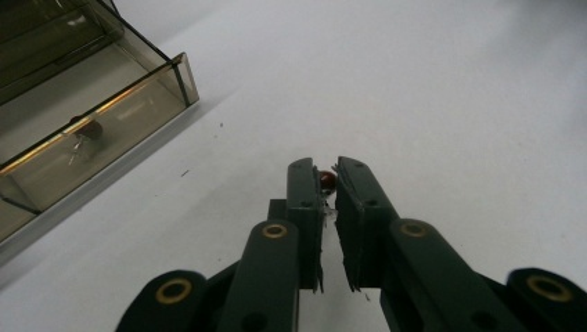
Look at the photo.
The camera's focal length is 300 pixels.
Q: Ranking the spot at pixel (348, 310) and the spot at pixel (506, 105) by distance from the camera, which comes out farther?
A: spot at pixel (506, 105)
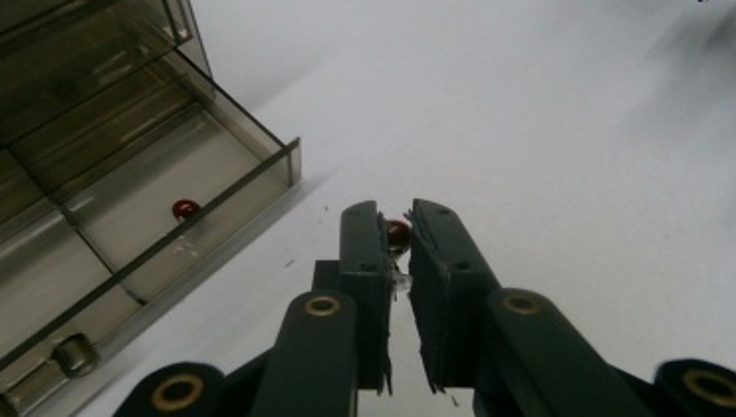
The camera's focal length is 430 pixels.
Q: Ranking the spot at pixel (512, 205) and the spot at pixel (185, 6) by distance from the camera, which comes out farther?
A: spot at pixel (512, 205)
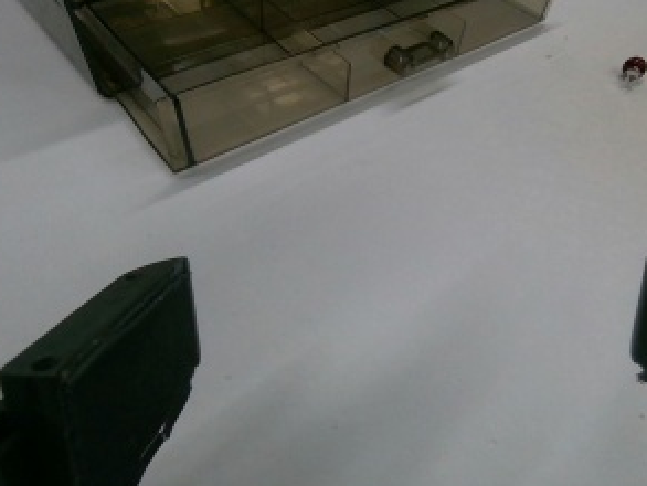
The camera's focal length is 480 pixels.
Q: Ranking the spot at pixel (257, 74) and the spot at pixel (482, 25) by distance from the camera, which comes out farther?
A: spot at pixel (482, 25)
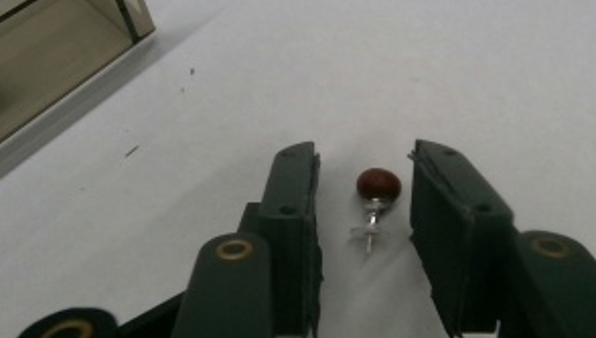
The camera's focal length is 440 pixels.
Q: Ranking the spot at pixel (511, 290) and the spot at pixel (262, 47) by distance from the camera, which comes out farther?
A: spot at pixel (262, 47)
